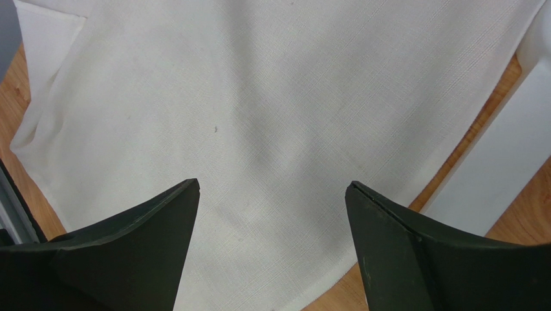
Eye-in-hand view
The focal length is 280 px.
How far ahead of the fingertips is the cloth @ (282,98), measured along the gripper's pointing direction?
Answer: 3.4 inches.
